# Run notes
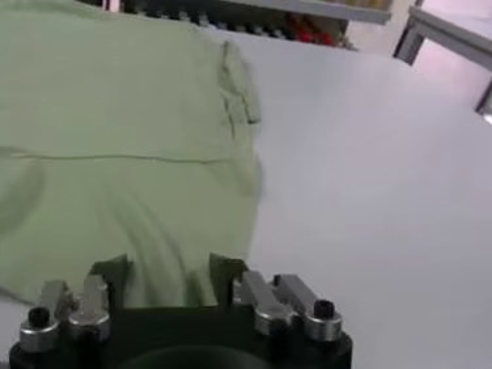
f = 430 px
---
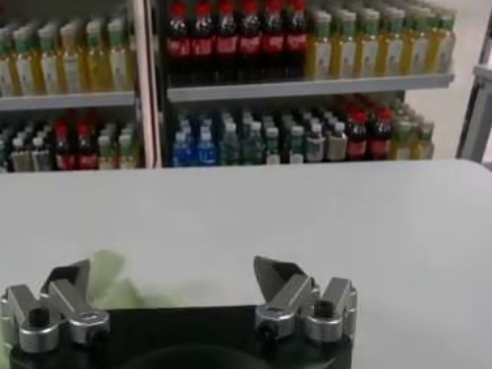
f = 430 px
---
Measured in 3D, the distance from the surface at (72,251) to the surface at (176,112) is 46.2 in.
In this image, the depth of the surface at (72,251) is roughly 15.4 in.
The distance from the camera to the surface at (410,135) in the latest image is 56.9 in.
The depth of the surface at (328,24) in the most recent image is 52.0 in.
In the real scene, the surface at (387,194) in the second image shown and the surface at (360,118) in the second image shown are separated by 37.7 in, point to point.
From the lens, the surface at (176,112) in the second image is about 59.8 in away.
